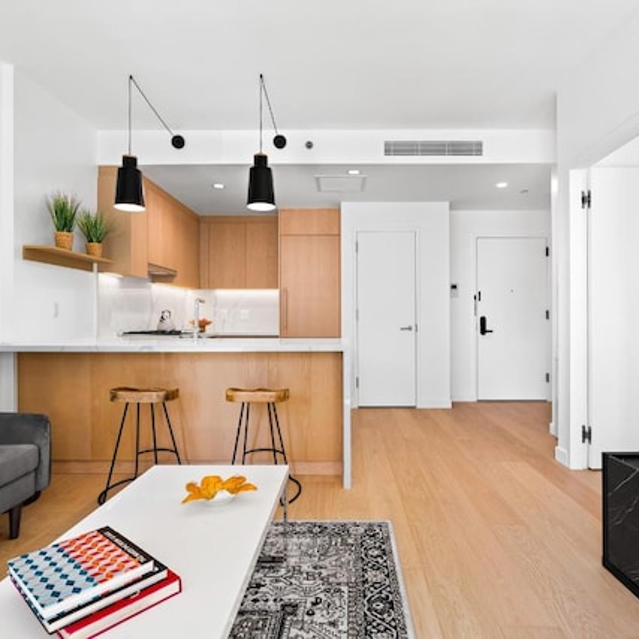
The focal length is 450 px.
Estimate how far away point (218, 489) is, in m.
1.609
